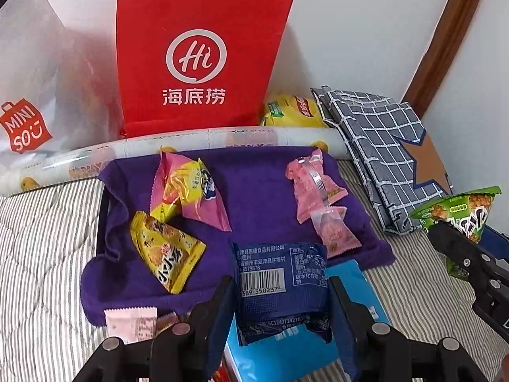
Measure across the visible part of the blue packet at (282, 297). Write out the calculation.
Actual span ≈ 4.1 cm
Endpoints: (280, 244), (284, 330)
Apparent span = √((284 − 280)² + (330 − 244)²) = 86 px
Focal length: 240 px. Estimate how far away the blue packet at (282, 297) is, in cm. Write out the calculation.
Depth = focal length × actual span / apparent span = 240 × 4.1 / 86 = 11.4 cm
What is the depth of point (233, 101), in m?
0.340
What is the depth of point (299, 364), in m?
0.173
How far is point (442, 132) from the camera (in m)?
0.528
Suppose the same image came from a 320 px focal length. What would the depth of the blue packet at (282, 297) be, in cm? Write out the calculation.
Depth = focal length × actual span / apparent span = 320 × 4.1 / 86 = 15.3 cm
